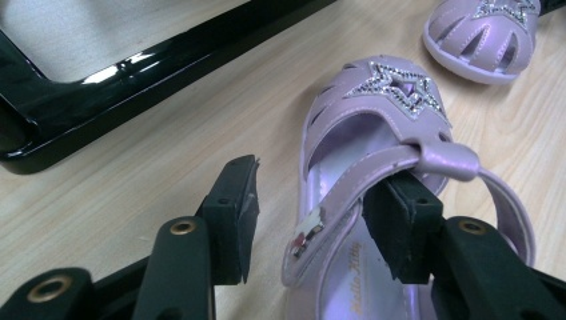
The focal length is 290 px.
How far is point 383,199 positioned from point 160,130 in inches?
4.89

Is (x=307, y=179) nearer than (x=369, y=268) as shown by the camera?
No

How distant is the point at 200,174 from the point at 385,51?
0.547 ft

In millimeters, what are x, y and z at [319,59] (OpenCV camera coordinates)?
(26, -72, 205)

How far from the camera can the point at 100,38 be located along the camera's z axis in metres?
0.187

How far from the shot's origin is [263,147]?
0.529 ft

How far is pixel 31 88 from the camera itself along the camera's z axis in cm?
14.3

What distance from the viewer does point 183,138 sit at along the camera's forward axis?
15.7 cm

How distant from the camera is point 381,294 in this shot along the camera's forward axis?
0.342 ft

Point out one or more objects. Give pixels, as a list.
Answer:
- glittery star [394, 91]

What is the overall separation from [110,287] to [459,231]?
0.077 meters

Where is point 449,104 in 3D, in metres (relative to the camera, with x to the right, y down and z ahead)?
(0.115, -0.039, 0.200)

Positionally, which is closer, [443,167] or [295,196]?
[443,167]

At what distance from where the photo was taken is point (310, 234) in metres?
0.084

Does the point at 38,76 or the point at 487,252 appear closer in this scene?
the point at 487,252

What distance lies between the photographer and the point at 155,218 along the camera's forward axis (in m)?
0.133

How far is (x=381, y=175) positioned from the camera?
7.8 centimetres

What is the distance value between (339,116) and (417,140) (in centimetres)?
3.0
